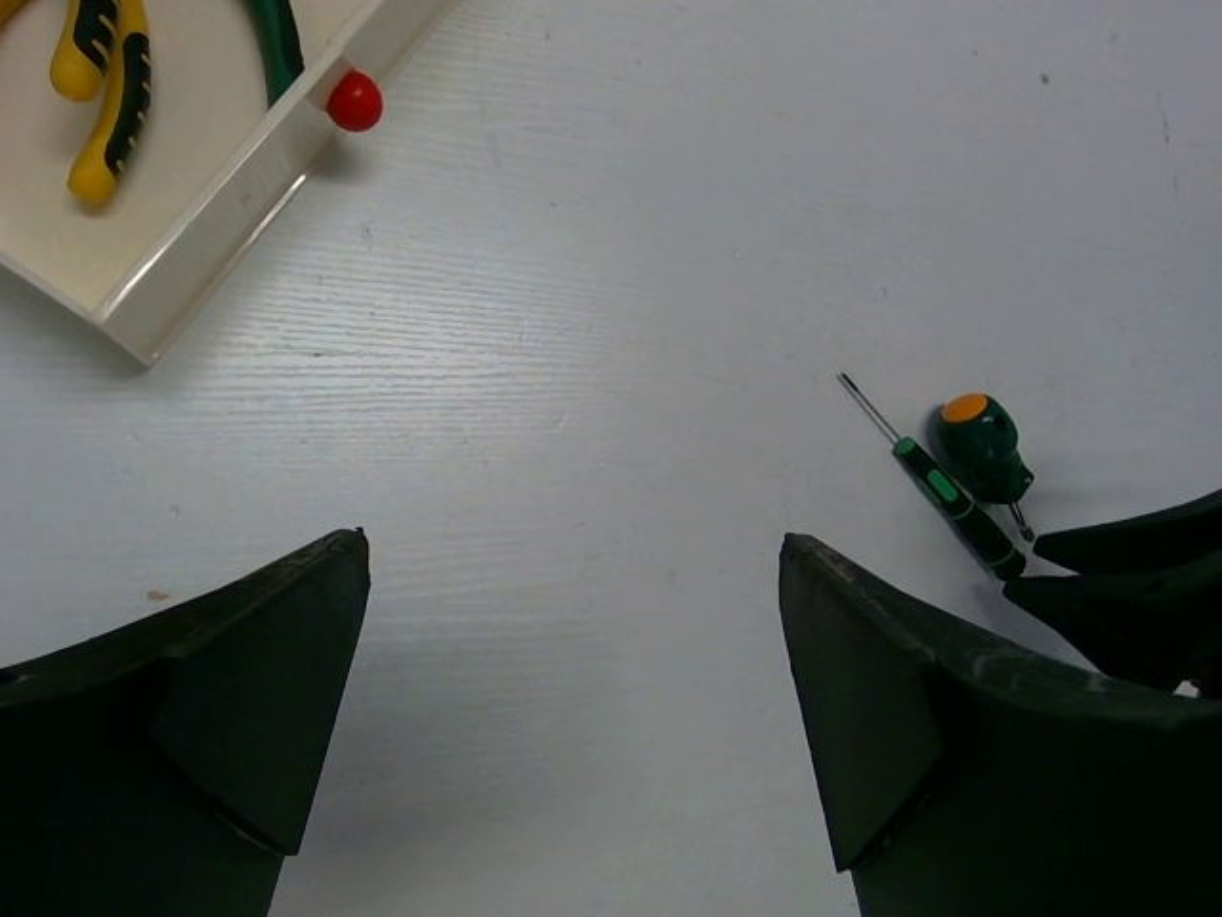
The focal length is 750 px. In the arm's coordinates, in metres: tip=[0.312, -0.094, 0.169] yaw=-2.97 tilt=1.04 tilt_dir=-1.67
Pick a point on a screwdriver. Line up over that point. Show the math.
Screwdriver: at (969, 520)
Going straight down, the gripper lands at: (422, 542)
Gap right in the image: about 0.276 m
Gap up in the image: about 0.011 m
Image right, in the arm's axes = (cos(yaw), sin(yaw)) = (cos(-2.97), sin(-2.97)) = (-0.985, -0.171)
Image up, in the arm's axes = (-sin(yaw), cos(yaw)) = (0.171, -0.985)
Move = gap right * image right + gap up * image up = 0.276 * (-0.985, -0.171) + 0.011 * (0.171, -0.985) = (-0.270, -0.058) m
Target = tip + move = (0.312, -0.094) + (-0.270, -0.058) = (0.042, -0.152) m
Length of the move = sqrt((-0.270)^2 + (-0.058)^2) = 0.276 m
Lined up before moving (within 0.02 m)? 0.276 >= 0.02, so no
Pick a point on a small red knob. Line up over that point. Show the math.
Small red knob: at (354, 106)
Going straight down, the gripper lands at: (422, 542)
Gap right in the image: about -0.036 m
Gap up in the image: about 0.146 m
Image right, in the arm's axes = (cos(yaw), sin(yaw)) = (cos(-2.97), sin(-2.97)) = (-0.985, -0.171)
Image up, in the arm's axes = (-sin(yaw), cos(yaw)) = (0.171, -0.985)
Move = gap right * image right + gap up * image up = -0.036 * (-0.985, -0.171) + 0.146 * (0.171, -0.985) = (0.060, -0.138) m
Target = tip + move = (0.312, -0.094) + (0.060, -0.138) = (0.372, -0.232) m
Length of the move = sqrt(0.060^2 + (-0.138)^2) = 0.150 m
Lined up before moving (within 0.02 m)? 0.150 >= 0.02, so no
